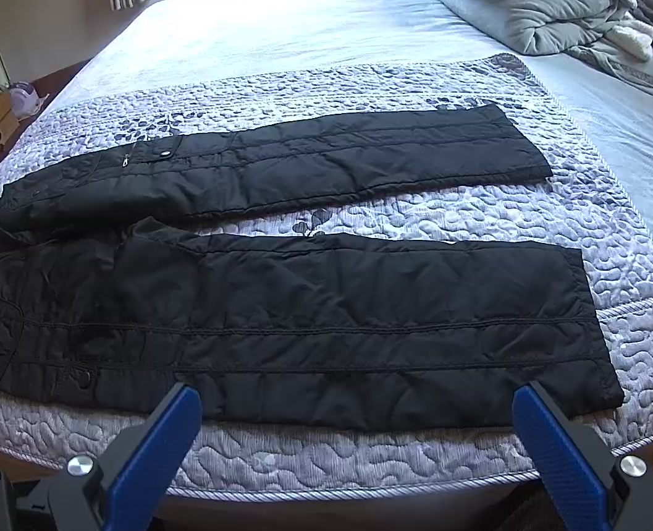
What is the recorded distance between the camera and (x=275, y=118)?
0.623 metres

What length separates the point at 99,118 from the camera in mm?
690

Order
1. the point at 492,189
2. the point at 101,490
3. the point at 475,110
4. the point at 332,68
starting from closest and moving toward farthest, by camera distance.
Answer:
1. the point at 101,490
2. the point at 492,189
3. the point at 475,110
4. the point at 332,68

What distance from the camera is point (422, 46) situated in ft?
2.676

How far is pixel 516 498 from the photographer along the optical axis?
273 mm

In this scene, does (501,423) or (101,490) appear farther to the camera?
(501,423)

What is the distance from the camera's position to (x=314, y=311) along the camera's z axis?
1.218 feet

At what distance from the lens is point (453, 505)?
0.954ft

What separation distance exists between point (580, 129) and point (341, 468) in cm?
69.3

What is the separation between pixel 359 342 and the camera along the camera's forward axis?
0.350m

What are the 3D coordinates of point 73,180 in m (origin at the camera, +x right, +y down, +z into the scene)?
(-0.425, -0.144, 0.522)

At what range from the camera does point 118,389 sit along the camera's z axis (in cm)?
32.5

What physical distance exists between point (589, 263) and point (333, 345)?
0.335 meters

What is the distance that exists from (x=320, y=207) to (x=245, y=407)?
10.06 inches

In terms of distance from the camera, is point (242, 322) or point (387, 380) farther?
point (242, 322)

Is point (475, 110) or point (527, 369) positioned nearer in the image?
point (527, 369)

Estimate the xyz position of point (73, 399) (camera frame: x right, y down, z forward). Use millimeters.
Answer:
(-271, 135, 317)

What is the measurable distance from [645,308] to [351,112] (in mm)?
531

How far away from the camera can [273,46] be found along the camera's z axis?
0.860 metres

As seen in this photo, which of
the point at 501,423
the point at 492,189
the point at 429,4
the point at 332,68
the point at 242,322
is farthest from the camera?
the point at 429,4

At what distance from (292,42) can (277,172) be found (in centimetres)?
59.0

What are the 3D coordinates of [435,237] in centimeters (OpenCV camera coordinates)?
(12.7, -3.3, 42.8)

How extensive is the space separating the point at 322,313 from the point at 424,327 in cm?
10.0
